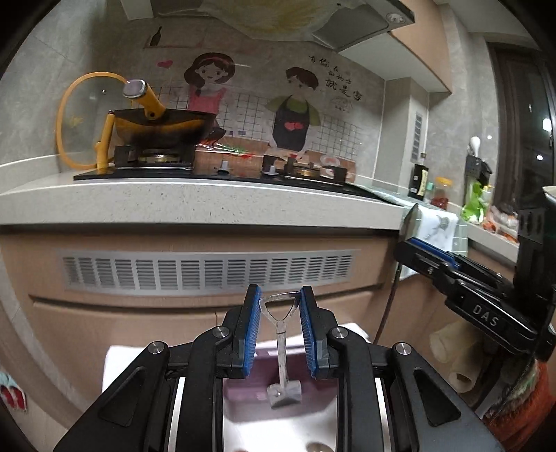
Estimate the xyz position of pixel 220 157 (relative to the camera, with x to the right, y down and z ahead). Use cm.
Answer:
(-22.9, -30.6, 78.1)

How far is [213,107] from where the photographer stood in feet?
2.303

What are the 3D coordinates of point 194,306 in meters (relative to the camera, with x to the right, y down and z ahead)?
(-0.147, 0.124, 0.339)

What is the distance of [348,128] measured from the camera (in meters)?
0.939

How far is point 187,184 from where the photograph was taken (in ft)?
0.806

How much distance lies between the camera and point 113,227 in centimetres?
24.3

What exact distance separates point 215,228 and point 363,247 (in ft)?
1.016

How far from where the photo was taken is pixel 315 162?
0.947m

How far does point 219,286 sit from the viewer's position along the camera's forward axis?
1.124ft

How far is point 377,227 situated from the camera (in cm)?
40.0

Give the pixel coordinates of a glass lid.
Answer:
[83, 118]

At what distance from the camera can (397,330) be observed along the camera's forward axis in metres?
0.711

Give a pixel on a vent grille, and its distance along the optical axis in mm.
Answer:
[209,275], 328 mm

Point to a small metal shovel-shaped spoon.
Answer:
(282, 351)

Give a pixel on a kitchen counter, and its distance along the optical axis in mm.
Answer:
(195, 202), 258 mm

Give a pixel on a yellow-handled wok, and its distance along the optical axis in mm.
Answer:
(160, 129), 385 mm

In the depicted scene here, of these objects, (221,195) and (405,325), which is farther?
(405,325)

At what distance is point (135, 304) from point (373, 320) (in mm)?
638

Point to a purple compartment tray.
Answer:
(243, 382)

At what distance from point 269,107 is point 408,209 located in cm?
68.0

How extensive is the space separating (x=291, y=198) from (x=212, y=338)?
256mm

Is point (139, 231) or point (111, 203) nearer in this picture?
point (111, 203)

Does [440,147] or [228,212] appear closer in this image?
[228,212]
